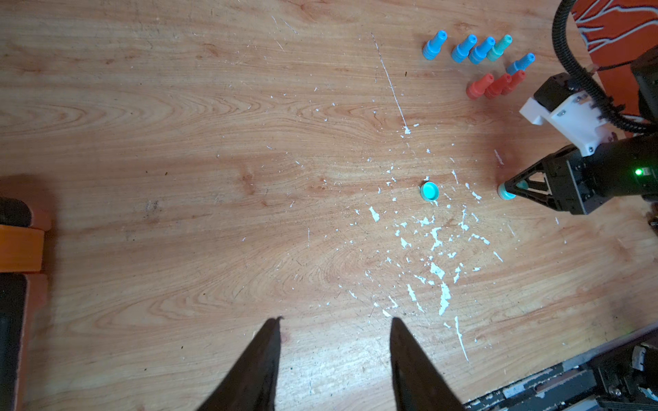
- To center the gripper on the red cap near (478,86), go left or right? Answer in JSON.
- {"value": "right"}
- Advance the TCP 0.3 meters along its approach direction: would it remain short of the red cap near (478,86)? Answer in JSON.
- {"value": true}
